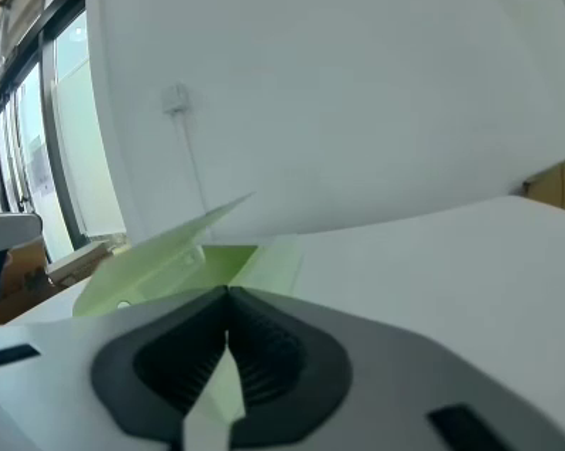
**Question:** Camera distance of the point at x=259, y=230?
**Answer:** 67.8 centimetres, roughly.

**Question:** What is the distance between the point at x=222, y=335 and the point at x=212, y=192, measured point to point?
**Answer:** Around 60.4 centimetres.

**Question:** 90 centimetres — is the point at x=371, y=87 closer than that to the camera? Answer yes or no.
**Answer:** Yes

